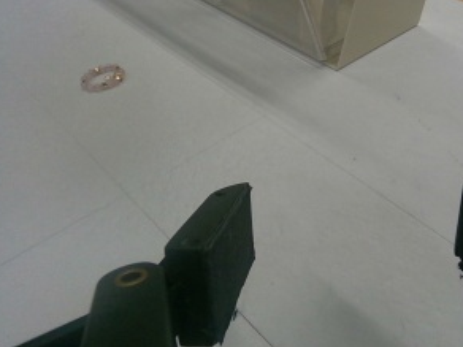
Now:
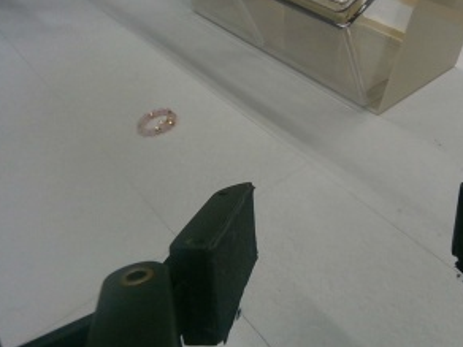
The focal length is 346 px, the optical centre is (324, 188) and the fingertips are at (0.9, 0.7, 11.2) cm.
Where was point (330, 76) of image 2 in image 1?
[287, 33]
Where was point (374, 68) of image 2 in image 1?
[333, 26]
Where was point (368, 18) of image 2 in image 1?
out of view
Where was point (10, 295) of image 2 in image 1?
out of view
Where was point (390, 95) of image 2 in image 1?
[349, 51]
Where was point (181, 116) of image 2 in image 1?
[130, 72]
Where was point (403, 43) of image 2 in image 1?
out of view
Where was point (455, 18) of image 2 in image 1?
out of view
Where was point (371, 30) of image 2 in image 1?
out of view
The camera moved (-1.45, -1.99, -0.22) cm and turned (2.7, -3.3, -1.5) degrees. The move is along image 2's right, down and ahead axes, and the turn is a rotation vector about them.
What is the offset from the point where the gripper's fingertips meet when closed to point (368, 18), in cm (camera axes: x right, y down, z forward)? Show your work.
Same point in image 1: out of view, so can't triangulate
Depth ≈ 21.9 cm
Right of the camera = (x − centre x) × depth ÷ focal length = (368 − 324) × 21.9 ÷ 346 = 2.8 cm
Down from the camera = (y − centre y) × depth ÷ focal length = (18 − 188) × 21.9 ÷ 346 = -10.8 cm
Offset = (right, down, depth) − fingertips = (2.8, -10.8, 21.9) − (0.9, 0.7, 11.2) = (1.9, -11.5, 10.7) cm
Is that point where the fingertips would close? no
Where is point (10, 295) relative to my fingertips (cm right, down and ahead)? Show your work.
Same point in image 1: out of view, so can't triangulate
Depth ≈ 15.6 cm
Right of the camera ≈ -14.3 cm
Down from the camera ≈ 4.9 cm
Offset = (right, down, depth) − fingertips = (-14.3, 4.9, 15.6) − (0.9, 0.7, 11.2) = (-15.2, 4.2, 4.4) cm
Is that point where the fingertips would close? no
